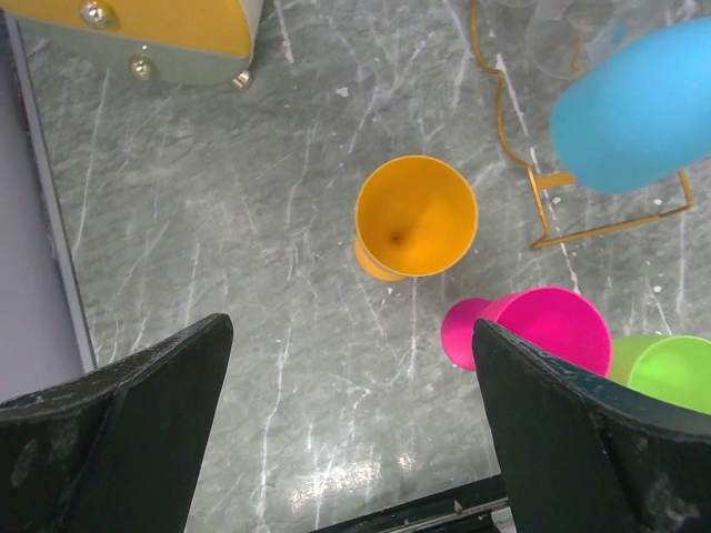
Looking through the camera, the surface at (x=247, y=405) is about 441 millimetres away.
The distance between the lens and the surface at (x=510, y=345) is 116 millimetres.
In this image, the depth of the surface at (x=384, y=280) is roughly 455 millimetres.
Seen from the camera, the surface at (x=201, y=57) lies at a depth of 384 millimetres.
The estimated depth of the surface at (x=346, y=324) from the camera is 450 millimetres.
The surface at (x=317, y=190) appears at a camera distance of 462 millimetres.
